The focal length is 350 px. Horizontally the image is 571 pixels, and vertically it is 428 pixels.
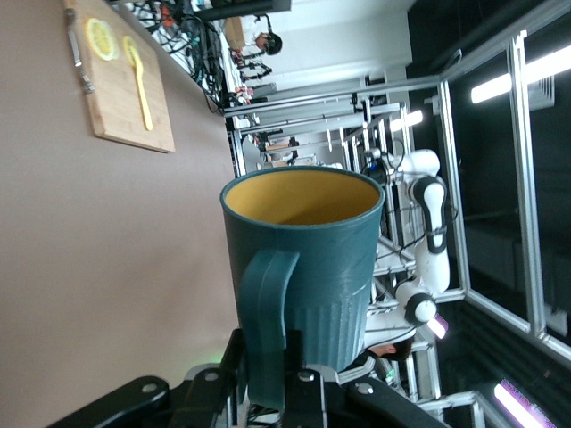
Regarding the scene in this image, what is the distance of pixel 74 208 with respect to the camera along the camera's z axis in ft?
1.437

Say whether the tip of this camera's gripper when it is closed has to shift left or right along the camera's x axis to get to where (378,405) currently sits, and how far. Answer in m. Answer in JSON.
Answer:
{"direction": "right", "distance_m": 0.037}

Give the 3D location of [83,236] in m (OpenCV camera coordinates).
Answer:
(-0.267, 0.025, 0.448)

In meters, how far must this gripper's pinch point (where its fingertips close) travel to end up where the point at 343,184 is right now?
0.098

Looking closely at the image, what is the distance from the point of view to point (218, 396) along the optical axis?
0.106 meters

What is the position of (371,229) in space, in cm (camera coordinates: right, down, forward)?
(3.6, 0.5, 15.1)

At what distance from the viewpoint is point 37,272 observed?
358 millimetres

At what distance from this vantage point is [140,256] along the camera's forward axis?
1.985 feet

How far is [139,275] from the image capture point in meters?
0.589

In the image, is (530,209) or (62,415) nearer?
(62,415)

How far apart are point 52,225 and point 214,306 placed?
27.88 inches

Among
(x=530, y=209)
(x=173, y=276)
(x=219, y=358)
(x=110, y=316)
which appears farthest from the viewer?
(x=530, y=209)

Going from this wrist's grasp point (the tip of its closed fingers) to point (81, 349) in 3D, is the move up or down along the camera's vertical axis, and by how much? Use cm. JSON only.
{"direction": "down", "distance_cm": 9.4}

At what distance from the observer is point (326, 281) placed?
14.5 centimetres

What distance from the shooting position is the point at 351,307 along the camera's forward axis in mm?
160

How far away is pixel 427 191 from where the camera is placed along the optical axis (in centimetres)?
109.7

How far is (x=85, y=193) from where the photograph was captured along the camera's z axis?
1.527 feet

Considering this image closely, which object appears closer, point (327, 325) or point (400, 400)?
point (400, 400)

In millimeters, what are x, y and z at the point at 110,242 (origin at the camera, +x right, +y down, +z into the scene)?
(-264, 36, 511)

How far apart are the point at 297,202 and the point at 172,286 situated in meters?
0.601

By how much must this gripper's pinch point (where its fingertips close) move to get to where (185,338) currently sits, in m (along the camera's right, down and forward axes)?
(-0.217, 0.203, 0.595)

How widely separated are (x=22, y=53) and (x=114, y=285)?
0.311m

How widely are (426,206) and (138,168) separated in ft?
2.854

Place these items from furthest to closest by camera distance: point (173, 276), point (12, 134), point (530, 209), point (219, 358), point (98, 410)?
point (530, 209) > point (219, 358) > point (173, 276) > point (12, 134) > point (98, 410)

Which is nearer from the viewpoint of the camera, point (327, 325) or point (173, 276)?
point (327, 325)

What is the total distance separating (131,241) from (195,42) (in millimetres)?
953

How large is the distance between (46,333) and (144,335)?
22.7 centimetres
